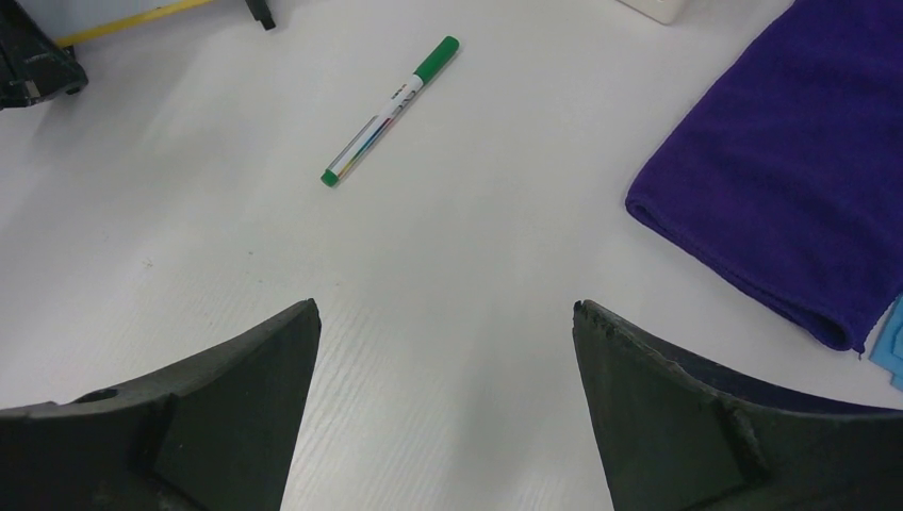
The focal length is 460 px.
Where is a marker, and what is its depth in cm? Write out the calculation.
Location: (356, 149)
Edges: (325, 184), (455, 39)
Apparent size = √((455 - 325)² + (184 - 39)²) = 195 px
Physical size ≈ 14.1 cm
Depth = focal length × physical size / apparent size = 460 × 14.1 / 195 = 33.3 cm
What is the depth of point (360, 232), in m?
0.293
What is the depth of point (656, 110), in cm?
31.0
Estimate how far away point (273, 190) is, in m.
0.307
